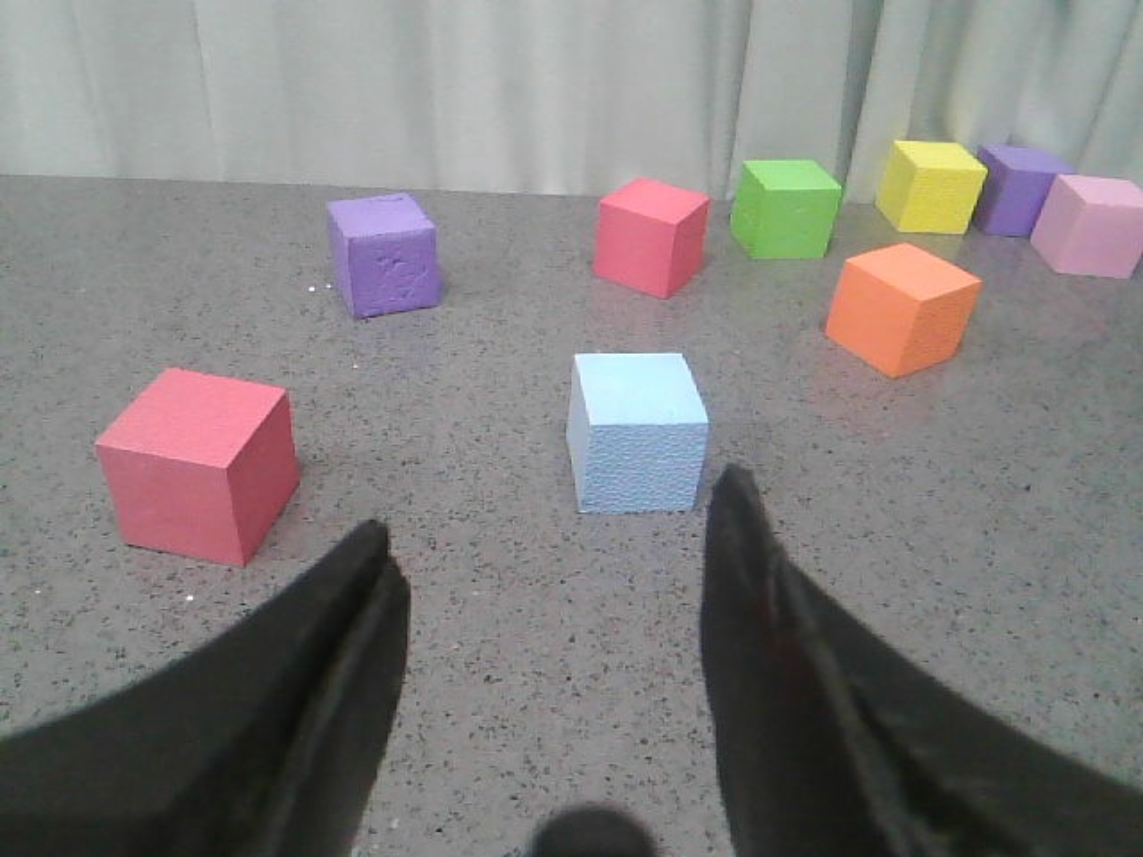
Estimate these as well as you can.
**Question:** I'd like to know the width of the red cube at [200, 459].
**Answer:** 9.2 cm

